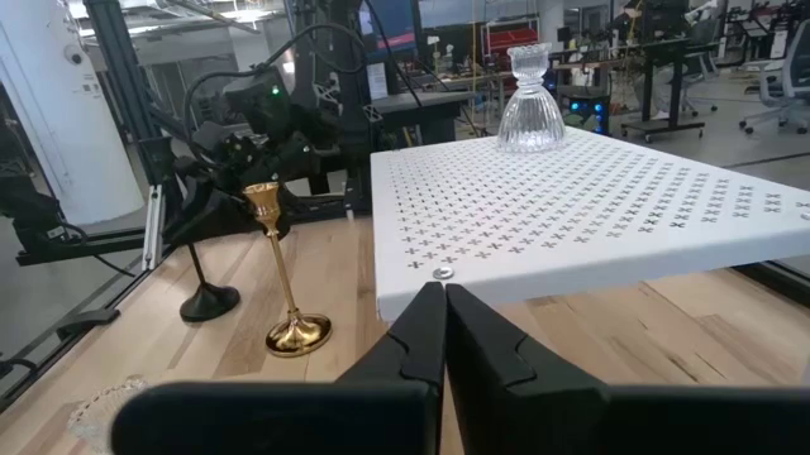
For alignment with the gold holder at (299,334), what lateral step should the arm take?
left 4.7 in
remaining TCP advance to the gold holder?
10.0 in
